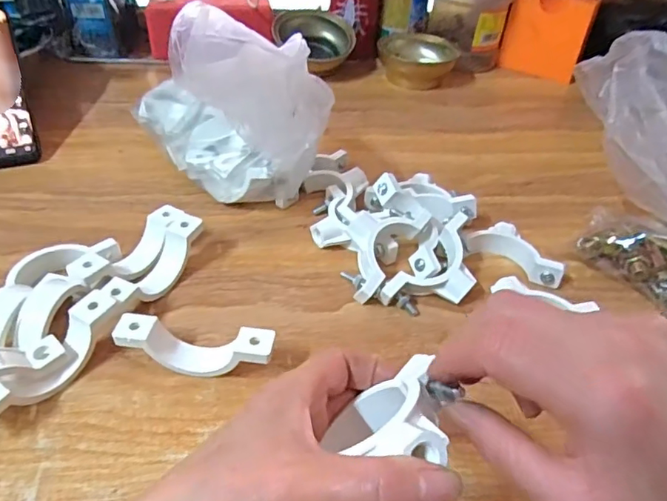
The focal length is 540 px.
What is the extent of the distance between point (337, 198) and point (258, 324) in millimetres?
133

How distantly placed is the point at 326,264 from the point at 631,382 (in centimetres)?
24.6

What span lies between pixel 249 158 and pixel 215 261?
0.09 m

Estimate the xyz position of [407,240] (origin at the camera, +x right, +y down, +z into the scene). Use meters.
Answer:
(0.056, -0.008, 0.405)

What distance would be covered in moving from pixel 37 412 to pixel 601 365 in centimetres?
27.8

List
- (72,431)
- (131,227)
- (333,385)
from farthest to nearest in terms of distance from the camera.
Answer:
(131,227)
(72,431)
(333,385)

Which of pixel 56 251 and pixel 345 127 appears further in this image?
pixel 345 127

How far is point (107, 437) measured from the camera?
0.920 ft

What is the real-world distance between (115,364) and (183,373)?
42mm

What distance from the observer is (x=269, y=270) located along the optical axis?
387 millimetres

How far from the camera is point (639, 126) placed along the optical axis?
0.42m

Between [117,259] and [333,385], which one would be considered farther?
[117,259]

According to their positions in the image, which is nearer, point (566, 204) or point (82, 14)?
point (566, 204)

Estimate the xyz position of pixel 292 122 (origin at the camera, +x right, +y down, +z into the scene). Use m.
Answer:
(-0.030, -0.094, 0.393)

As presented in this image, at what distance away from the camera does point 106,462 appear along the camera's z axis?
0.887ft

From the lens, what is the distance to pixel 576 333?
0.602ft

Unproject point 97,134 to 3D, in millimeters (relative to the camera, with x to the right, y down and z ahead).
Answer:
(-232, -114, 522)

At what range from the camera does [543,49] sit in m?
0.69

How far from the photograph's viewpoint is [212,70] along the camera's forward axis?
34.9 cm

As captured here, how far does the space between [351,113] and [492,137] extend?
153mm

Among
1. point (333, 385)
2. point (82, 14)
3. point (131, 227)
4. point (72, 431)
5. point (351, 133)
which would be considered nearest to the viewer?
point (333, 385)

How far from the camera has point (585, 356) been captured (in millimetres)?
177

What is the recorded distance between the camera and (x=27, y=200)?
432 millimetres
